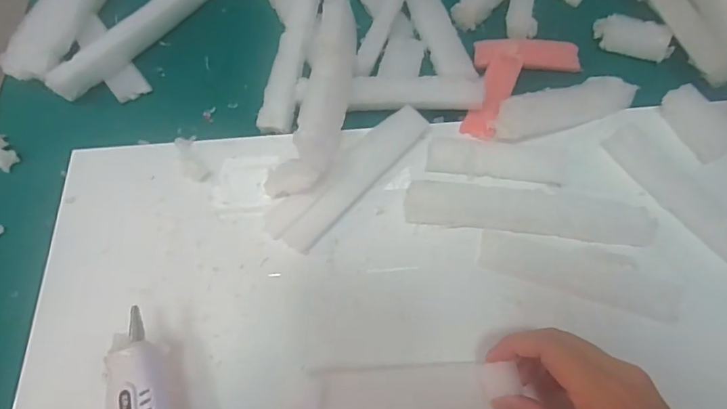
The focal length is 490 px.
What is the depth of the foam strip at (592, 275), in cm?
36.1
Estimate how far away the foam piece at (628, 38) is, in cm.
45.1
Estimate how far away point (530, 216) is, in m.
0.370
